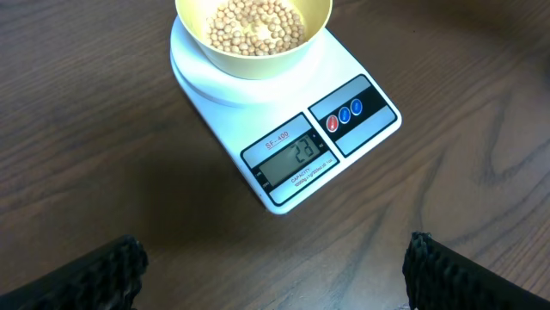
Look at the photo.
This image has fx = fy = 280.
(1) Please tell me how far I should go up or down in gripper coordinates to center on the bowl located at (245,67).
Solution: 1.5 in up.
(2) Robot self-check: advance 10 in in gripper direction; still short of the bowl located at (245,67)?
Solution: No.
